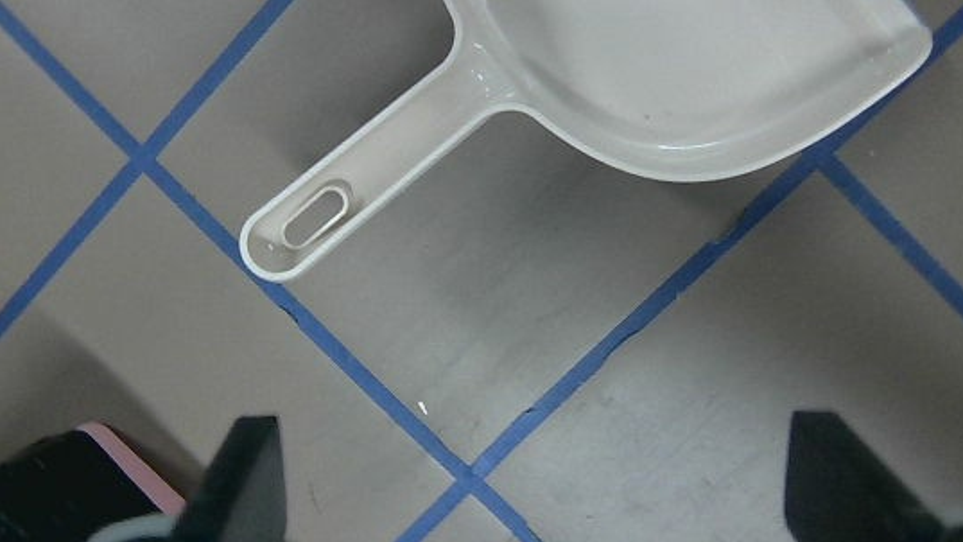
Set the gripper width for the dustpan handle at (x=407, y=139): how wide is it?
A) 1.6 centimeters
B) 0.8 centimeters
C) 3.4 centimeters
C)
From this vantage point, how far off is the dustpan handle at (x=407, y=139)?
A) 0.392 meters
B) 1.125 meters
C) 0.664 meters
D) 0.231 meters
A)
